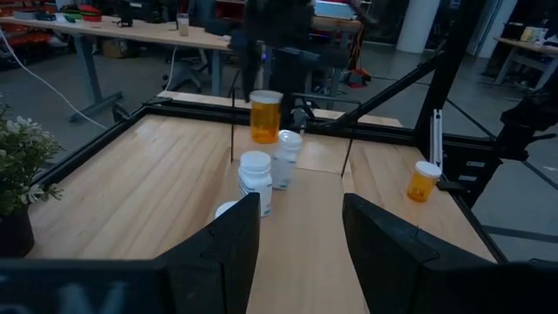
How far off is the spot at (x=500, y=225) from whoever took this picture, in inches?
Approx. 72.7 in
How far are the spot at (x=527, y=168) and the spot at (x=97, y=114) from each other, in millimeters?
Approx. 4040 mm
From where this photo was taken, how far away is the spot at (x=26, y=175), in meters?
Approx. 0.305 m
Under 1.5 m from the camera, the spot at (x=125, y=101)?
No
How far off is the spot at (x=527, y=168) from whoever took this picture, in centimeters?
Approx. 254.9 cm
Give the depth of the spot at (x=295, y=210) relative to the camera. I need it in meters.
Approx. 0.421 m
